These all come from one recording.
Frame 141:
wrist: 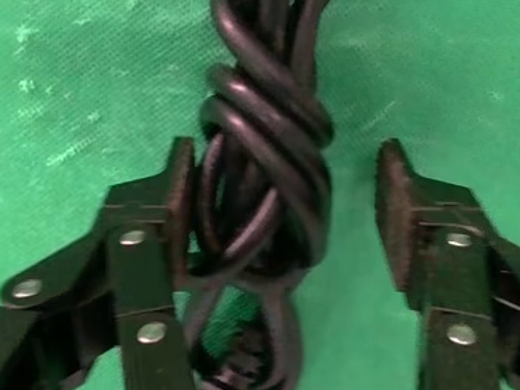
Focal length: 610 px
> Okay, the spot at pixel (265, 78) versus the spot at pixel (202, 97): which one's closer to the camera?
spot at pixel (265, 78)
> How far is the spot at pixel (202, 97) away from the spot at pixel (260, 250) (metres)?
0.049
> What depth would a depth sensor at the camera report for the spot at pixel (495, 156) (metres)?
0.181
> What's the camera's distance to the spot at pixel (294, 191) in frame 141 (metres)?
0.144
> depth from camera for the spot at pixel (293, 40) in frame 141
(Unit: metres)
0.141
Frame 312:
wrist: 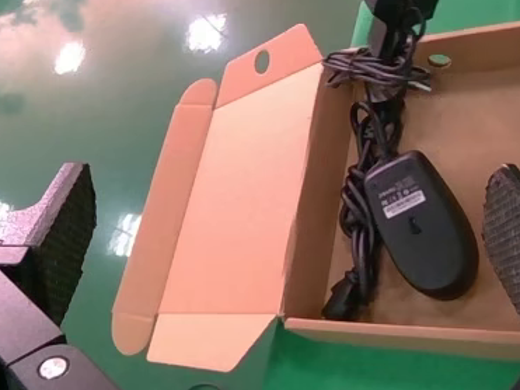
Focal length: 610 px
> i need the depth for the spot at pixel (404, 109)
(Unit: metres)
0.542
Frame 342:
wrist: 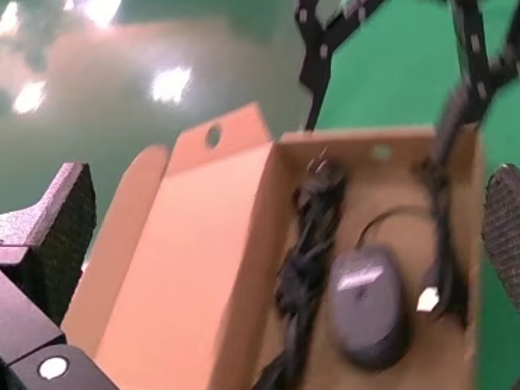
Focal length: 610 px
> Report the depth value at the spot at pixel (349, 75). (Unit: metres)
0.652
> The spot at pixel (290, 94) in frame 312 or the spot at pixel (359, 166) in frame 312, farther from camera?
spot at pixel (290, 94) in frame 312
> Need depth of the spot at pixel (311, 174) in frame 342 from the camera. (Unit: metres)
0.571
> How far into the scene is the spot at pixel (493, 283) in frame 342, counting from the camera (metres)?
0.471
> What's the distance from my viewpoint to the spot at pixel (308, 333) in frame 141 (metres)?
0.201
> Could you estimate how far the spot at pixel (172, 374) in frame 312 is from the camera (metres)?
0.564
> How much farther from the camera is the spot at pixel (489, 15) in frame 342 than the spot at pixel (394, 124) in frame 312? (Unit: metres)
0.090
